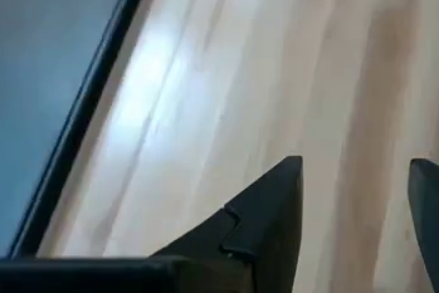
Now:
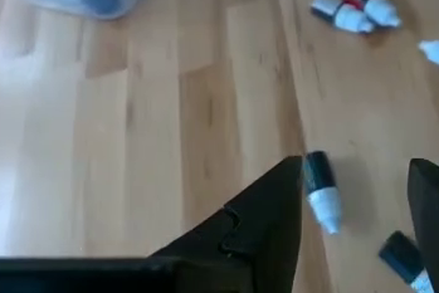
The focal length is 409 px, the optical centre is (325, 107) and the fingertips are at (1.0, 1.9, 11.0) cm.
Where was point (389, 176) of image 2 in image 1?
out of view
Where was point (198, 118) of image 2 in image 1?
[380, 52]
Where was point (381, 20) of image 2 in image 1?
out of view
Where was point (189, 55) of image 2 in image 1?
out of view
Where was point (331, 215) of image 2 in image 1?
out of view
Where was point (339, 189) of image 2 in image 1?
out of view
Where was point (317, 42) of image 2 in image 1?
out of view
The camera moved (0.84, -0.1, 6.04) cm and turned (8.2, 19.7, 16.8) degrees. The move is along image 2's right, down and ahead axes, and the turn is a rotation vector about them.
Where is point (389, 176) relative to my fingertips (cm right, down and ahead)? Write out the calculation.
Same point in image 1: out of view, so can't triangulate
Estimated depth ≈ 25.2 cm
Right of the camera = (x − centre x) × depth ÷ focal length = (389 − 325) × 25.2 ÷ 409 = 3.9 cm
Down from the camera = (y − centre y) × depth ÷ focal length = (176 − 107) × 25.2 ÷ 409 = 4.3 cm
Offset = (right, down, depth) − fingertips = (3.9, 4.3, 25.2) − (1.0, 1.9, 11.0) = (2.9, 2.4, 14.2) cm
Between the fingers? no
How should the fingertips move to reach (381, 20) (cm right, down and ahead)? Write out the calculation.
Same point in image 1: out of view, so can't triangulate
Estimated depth ≈ 28.9 cm
Right of the camera = (x − centre x) × depth ÷ focal length = (381 − 325) × 28.9 ÷ 409 = 4.0 cm
Down from the camera = (y − centre y) × depth ÷ focal length = (20 − 107) × 28.9 ÷ 409 = -6.1 cm
Offset = (right, down, depth) − fingertips = (4.0, -6.1, 28.9) − (1.0, 1.9, 11.0) = (3.0, -8.0, 17.9) cm
Between the fingers? no
